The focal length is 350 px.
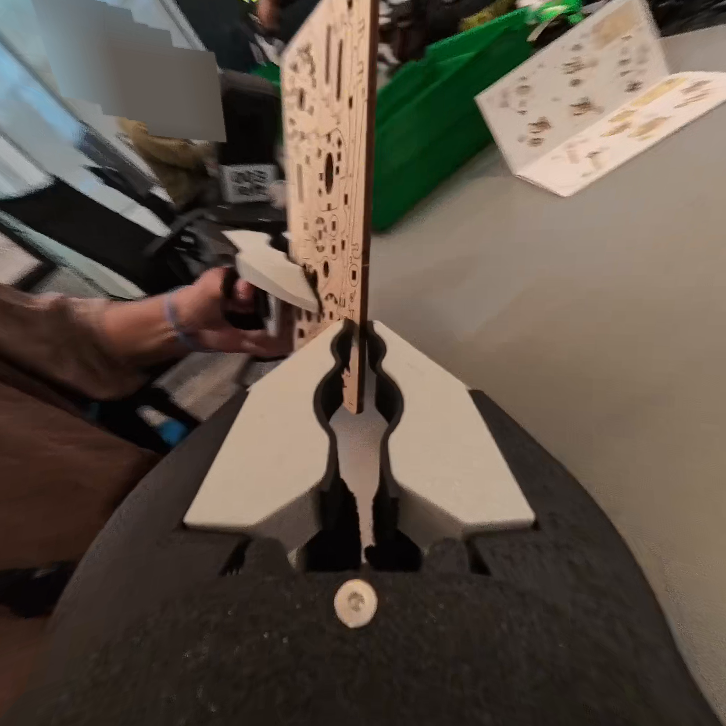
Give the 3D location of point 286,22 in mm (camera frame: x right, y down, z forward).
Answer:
(-513, -2279, 2346)

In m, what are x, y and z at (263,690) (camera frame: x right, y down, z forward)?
(-0.012, 0.039, 0.042)

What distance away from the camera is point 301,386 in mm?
97

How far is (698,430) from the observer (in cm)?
16.3

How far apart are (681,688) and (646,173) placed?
36.0cm

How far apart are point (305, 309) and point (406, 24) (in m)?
1.134

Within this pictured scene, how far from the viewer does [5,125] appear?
143.40 inches

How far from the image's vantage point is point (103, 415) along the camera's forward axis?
0.419m

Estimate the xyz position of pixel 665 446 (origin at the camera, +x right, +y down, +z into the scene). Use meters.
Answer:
(0.141, 0.039, 0.166)

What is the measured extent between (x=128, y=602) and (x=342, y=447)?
220 millimetres

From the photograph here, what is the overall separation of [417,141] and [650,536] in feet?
1.471

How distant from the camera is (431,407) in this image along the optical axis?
0.296ft

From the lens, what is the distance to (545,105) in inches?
14.34

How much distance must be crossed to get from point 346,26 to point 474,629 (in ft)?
0.590

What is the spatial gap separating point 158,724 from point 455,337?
0.266 metres

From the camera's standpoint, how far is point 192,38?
145.74 inches

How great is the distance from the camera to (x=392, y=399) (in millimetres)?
100

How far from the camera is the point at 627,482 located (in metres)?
0.165
